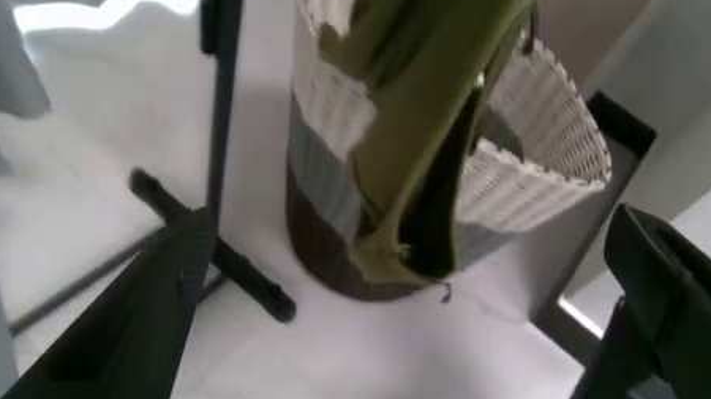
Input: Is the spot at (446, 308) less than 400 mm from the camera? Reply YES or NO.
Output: NO
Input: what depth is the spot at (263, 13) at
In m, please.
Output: 1.411 m
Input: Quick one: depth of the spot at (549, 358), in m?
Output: 0.987 m
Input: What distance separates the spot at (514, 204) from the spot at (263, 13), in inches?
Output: 39.0 in
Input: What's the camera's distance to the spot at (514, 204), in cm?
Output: 68.9 cm
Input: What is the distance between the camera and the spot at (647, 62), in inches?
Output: 53.1 in
